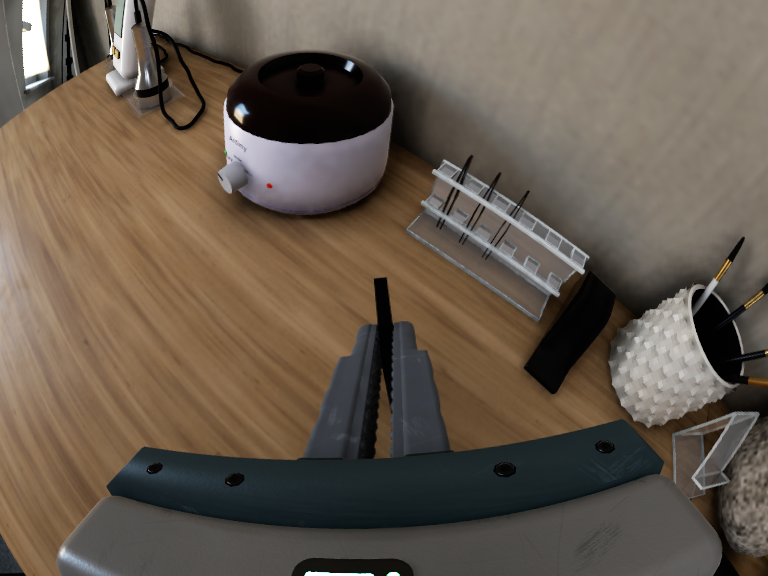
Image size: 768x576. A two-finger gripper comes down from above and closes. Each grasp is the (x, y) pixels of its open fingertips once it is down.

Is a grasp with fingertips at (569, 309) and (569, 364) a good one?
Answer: No

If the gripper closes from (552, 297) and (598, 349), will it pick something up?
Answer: Yes

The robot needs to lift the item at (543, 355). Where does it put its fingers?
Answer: [[552, 306], [594, 346]]

